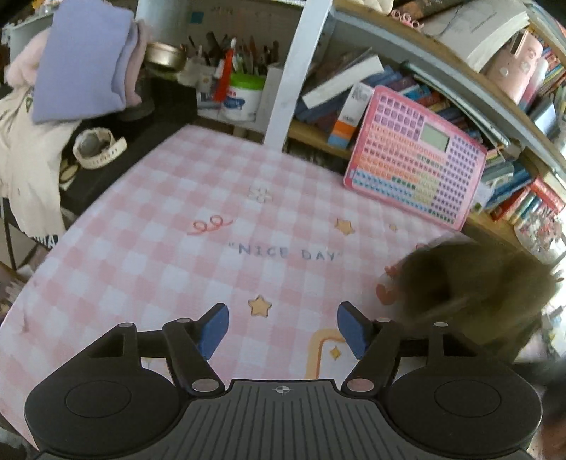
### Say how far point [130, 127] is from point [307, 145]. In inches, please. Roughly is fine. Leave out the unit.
15

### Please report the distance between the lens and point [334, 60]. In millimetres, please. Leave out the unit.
464

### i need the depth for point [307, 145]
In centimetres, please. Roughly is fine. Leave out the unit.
59

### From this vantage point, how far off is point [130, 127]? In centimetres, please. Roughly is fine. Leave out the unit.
36

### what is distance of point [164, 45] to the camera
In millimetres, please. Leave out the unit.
394

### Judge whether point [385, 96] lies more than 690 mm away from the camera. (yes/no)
no

